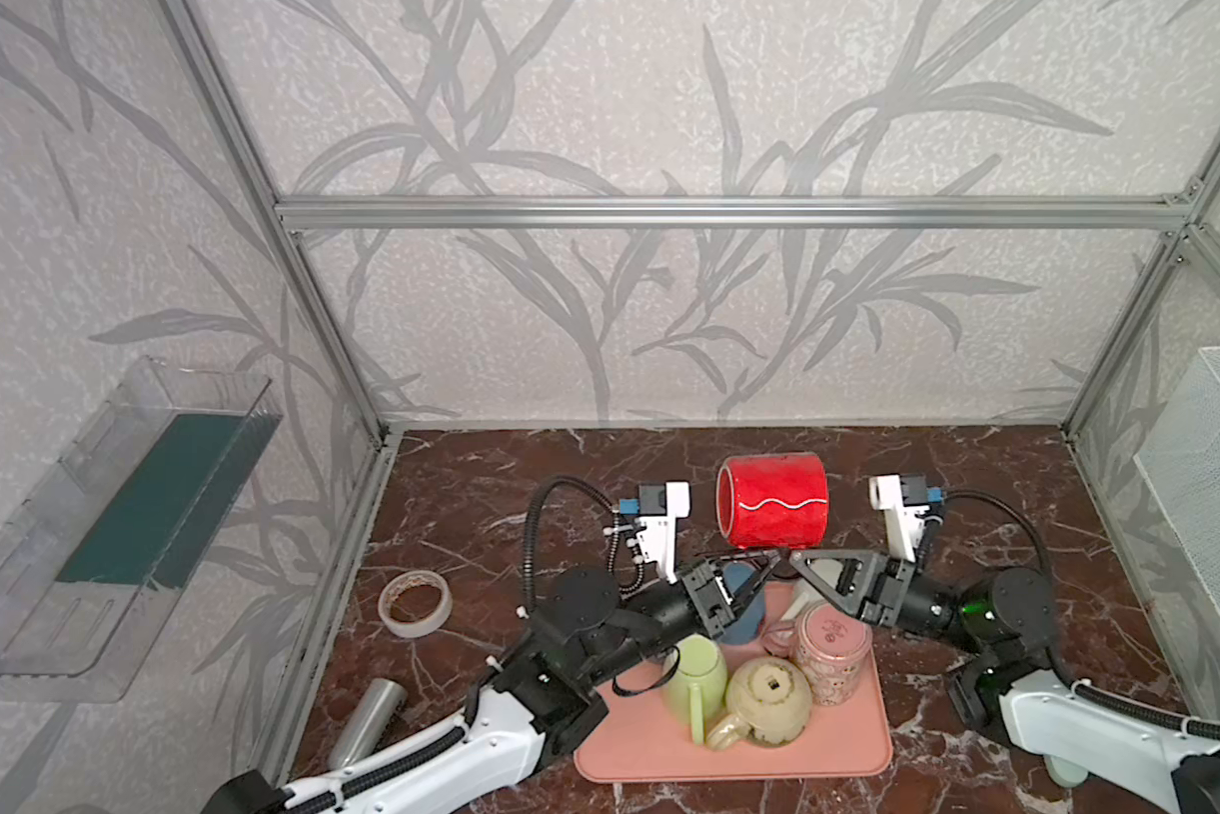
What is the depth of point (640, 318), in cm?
112.8
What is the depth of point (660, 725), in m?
0.910
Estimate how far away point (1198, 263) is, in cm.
95.8
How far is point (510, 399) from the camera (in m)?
1.244
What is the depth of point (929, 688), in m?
0.944
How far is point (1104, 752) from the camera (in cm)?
54.9
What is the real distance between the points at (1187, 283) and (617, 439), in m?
0.862
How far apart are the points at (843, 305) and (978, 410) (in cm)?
34.4
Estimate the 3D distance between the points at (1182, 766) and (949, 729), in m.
0.465
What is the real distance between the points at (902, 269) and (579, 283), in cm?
47.2
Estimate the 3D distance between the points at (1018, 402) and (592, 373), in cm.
73.0
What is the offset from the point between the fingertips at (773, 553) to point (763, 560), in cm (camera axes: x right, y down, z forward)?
-1.0, 0.6, -0.9
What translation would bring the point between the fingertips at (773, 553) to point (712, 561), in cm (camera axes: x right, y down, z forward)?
-5.8, 0.4, -3.6
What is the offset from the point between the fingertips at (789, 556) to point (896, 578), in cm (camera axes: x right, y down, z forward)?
8.9, 1.5, -4.8
